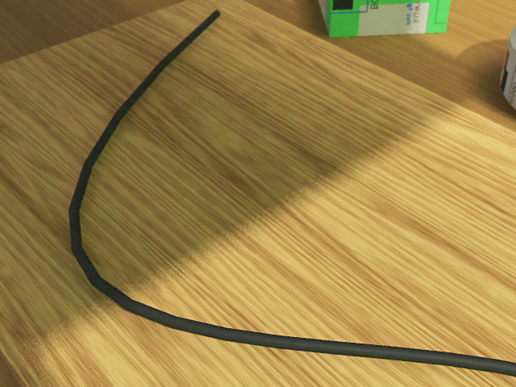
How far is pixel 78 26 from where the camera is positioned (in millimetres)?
457

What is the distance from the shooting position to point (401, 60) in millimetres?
415

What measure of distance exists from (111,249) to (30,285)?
0.109 ft

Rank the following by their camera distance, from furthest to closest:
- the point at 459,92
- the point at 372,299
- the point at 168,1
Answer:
the point at 168,1
the point at 459,92
the point at 372,299

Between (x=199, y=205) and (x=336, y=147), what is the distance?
73 millimetres

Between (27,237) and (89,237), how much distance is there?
2.5 cm

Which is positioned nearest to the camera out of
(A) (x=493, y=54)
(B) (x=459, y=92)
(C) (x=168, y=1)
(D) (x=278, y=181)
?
(D) (x=278, y=181)

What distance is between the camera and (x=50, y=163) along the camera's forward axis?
0.325 m

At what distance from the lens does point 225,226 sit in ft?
0.949

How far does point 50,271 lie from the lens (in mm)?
271

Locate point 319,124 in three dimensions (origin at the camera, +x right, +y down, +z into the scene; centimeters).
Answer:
(3.0, -3.3, 34.7)

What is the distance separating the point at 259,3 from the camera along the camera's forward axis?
1.574 ft

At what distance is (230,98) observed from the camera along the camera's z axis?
36.7 cm

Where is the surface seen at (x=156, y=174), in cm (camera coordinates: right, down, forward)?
(-4.5, -0.8, 31.8)

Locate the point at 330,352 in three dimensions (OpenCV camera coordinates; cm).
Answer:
(2.4, 5.2, 23.6)

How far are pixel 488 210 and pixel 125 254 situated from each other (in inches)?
5.81

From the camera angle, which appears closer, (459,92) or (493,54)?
(459,92)

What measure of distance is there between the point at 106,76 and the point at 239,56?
2.95 inches

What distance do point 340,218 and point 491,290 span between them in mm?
65

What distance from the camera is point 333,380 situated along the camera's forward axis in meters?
0.230

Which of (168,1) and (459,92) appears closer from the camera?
(459,92)

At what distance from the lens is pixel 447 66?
408mm

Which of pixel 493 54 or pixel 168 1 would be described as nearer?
pixel 493 54
